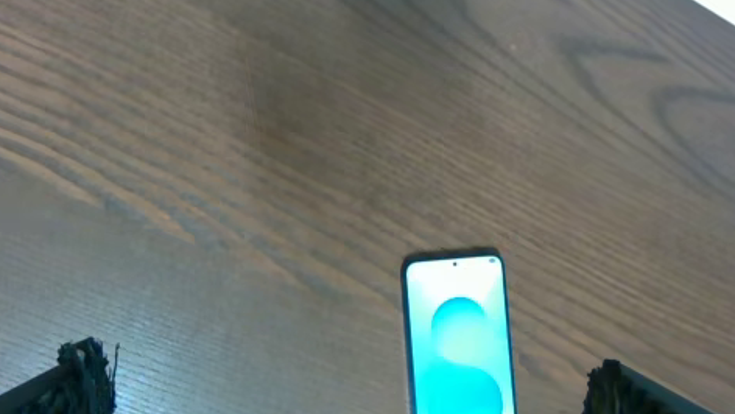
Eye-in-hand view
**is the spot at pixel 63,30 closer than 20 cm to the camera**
no

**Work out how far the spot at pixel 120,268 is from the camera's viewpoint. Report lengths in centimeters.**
Its depth is about 30 cm.

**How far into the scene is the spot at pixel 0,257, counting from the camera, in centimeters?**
The camera is 28 cm from the spot at pixel 0,257.

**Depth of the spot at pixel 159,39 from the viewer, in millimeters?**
That's 321 mm.

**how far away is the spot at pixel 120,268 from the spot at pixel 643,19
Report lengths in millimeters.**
That's roughly 451 mm.

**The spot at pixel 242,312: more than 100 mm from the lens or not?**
yes

